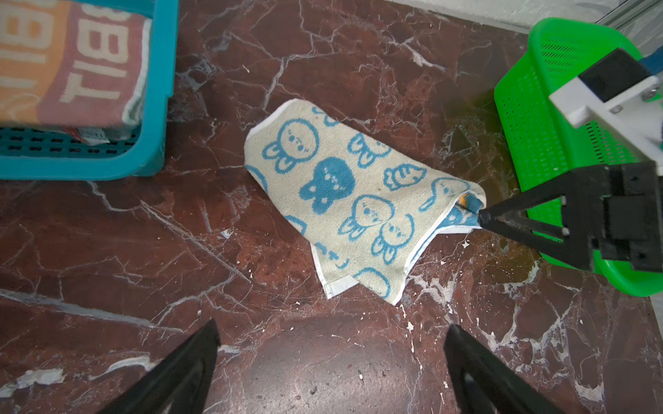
choose one, left or right: which side of the towel at (367, 203) is the blue basket at (123, 157) on in the picture?
1) right 2) left
Answer: 2)
Destination is the blue basket at (123, 157). Moving the towel at (367, 203) there: closer to the camera or farther from the camera?
1) farther 2) closer
Answer: 2)
